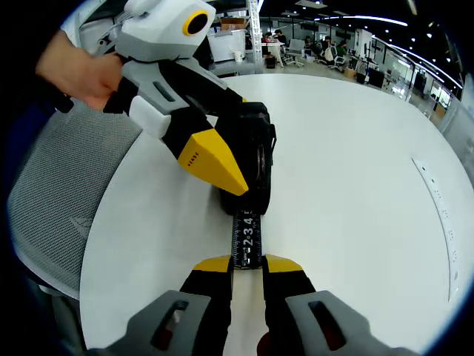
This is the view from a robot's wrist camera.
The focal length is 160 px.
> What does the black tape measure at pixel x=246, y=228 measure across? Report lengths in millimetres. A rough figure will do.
23
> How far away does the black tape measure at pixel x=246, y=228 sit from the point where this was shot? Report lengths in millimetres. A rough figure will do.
123
